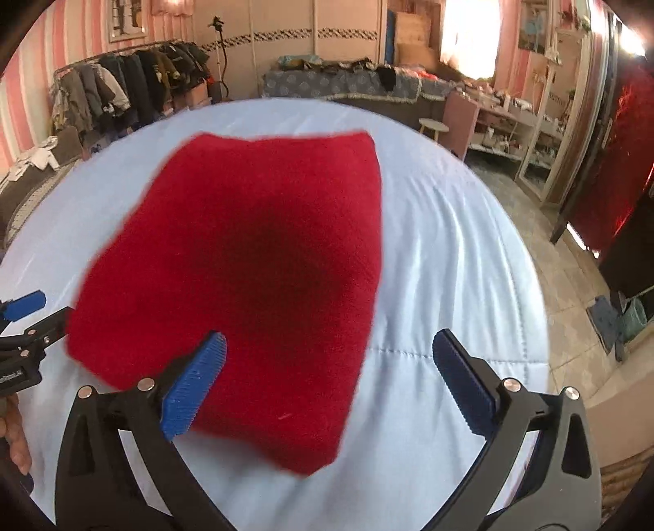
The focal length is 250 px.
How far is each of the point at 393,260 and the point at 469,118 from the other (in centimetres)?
211.7

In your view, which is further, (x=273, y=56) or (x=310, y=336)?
(x=273, y=56)

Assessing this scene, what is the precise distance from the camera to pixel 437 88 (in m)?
1.730

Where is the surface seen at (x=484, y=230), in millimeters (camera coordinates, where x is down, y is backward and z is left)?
(-34, -237, -172)

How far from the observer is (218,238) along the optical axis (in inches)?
5.64

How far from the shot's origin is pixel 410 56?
2821mm

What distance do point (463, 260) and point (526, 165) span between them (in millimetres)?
2556

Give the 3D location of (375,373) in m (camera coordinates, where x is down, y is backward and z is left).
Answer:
(0.071, -0.147, -0.031)

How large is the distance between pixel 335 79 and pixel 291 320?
2.212 meters

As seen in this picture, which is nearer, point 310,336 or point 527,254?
point 310,336

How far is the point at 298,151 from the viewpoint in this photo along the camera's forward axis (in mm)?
181

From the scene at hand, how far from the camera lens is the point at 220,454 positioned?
0.364ft

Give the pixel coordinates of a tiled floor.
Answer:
[572, 265]

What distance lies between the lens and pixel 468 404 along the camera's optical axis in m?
0.068

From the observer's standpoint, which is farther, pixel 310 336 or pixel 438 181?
pixel 438 181

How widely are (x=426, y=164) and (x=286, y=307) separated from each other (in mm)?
326

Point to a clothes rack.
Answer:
(122,90)

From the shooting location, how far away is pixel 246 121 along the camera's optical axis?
494 mm

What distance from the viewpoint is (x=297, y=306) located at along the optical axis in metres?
0.125
